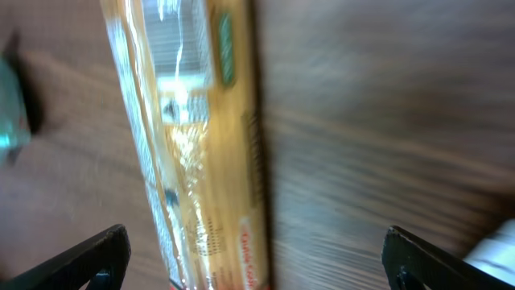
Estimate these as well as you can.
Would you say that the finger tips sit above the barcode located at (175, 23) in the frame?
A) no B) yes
A) no
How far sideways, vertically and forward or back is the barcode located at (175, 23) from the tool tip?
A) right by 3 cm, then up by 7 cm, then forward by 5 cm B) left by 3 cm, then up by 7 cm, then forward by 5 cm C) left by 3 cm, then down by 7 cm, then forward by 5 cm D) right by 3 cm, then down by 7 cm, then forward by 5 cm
B) left by 3 cm, then up by 7 cm, then forward by 5 cm
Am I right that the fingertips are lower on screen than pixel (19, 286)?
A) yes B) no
B) no
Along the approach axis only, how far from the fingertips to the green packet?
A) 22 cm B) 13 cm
B) 13 cm
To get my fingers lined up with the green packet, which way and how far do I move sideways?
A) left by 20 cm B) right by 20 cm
A) left by 20 cm
